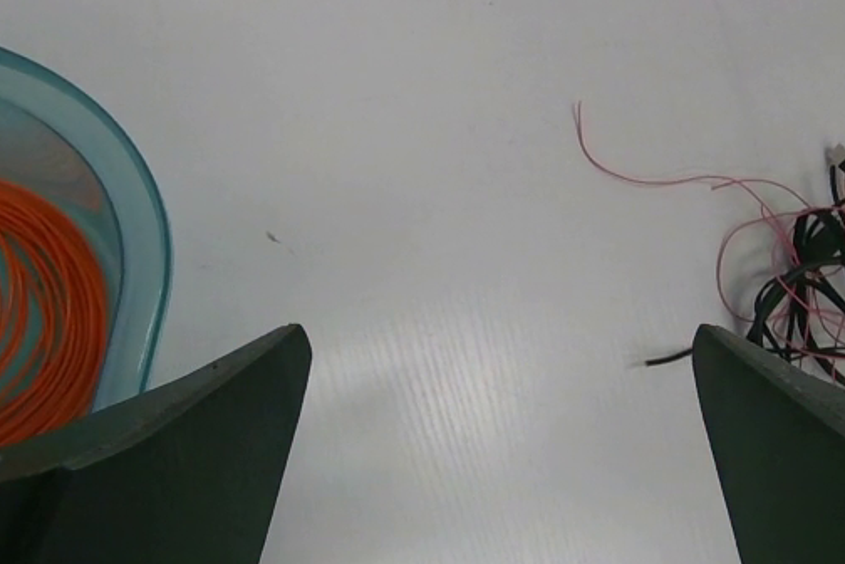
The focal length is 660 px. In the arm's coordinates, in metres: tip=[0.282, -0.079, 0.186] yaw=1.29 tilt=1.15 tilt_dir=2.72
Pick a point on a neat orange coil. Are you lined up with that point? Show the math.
Neat orange coil: at (34, 388)
Going straight down, the gripper lands at: (386, 386)
Offset right in the picture ≈ -0.142 m
Offset up in the picture ≈ -0.006 m
Picture right, in the arm's axes = (cos(yaw), sin(yaw)) = (cos(1.29), sin(1.29)) = (0.277, 0.961)
Picture up, in the arm's axes = (-sin(yaw), cos(yaw)) = (-0.961, 0.277)
Move = offset right × picture right + offset up × picture up = -0.142 × (0.277, 0.961) + (-0.006) × (-0.961, 0.277) = (-0.034, -0.138) m
Goal = tip + move = (0.282, -0.079) + (-0.034, -0.138) = (0.248, -0.217) m
Length of the move = √((-0.034)² + (-0.138)²) = 0.142 m
Lined up (within 0.02 m)? 0.142 ≥ 0.02, so no
